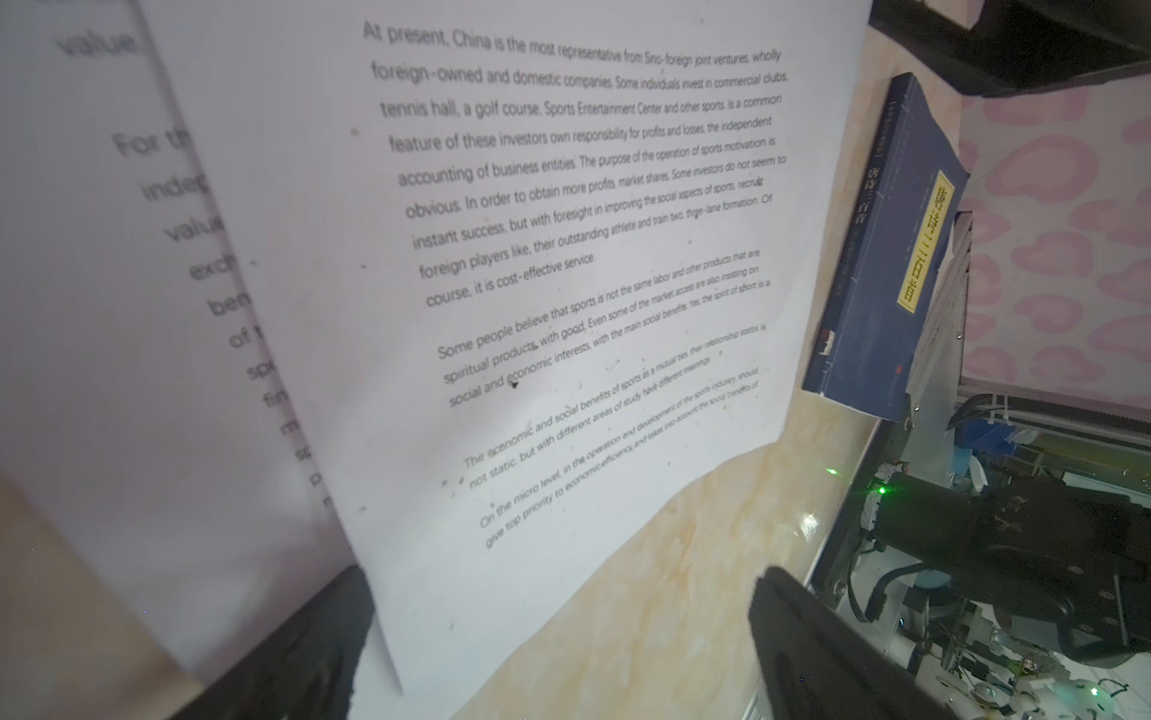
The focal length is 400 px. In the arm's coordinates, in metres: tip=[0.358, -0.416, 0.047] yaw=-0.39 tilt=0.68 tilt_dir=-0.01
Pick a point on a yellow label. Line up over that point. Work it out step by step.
Yellow label: pixel (941, 196)
Going straight down, the gripper lands at: (486, 520)
Offset right in the picture ≈ 0.364 m
Offset up in the picture ≈ 0.112 m
Picture right, in the arm's axes = (cos(yaw), sin(yaw)) = (cos(-0.39), sin(-0.39)) = (0.925, -0.380)
Picture up, in the arm's axes = (-sin(yaw), cos(yaw)) = (0.380, 0.925)
Move = offset right × picture right + offset up × picture up = 0.364 × (0.925, -0.380) + 0.112 × (0.380, 0.925) = (0.379, -0.035) m
Target = tip + move = (0.358, -0.416) + (0.379, -0.035) = (0.737, -0.451) m
Distance to move = √(0.379² + (-0.035)²) = 0.381 m
Lined up already (within 0.02 m)? 0.381 ≥ 0.02, so no
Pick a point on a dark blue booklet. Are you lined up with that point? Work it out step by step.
Dark blue booklet: pixel (893, 253)
Going straight down, the gripper lands at: (486, 520)
Offset right in the picture ≈ 0.301 m
Offset up in the picture ≈ 0.074 m
Picture right, in the arm's axes = (cos(yaw), sin(yaw)) = (cos(-0.39), sin(-0.39)) = (0.925, -0.380)
Picture up, in the arm's axes = (-sin(yaw), cos(yaw)) = (0.380, 0.925)
Move = offset right × picture right + offset up × picture up = 0.301 × (0.925, -0.380) + 0.074 × (0.380, 0.925) = (0.307, -0.046) m
Target = tip + move = (0.358, -0.416) + (0.307, -0.046) = (0.665, -0.462) m
Distance to move = √(0.307² + (-0.046)²) = 0.310 m
Lined up (within 0.02 m)? 0.310 ≥ 0.02, so no
